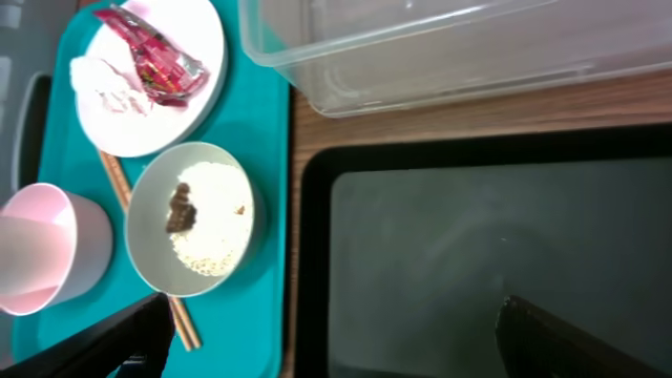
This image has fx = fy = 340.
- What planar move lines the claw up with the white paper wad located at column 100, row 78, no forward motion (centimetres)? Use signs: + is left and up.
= (23.2, 3.1)
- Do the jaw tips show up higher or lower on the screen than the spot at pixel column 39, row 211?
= lower
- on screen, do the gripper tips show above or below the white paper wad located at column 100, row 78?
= below
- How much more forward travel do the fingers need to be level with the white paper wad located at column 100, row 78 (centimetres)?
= 27.4
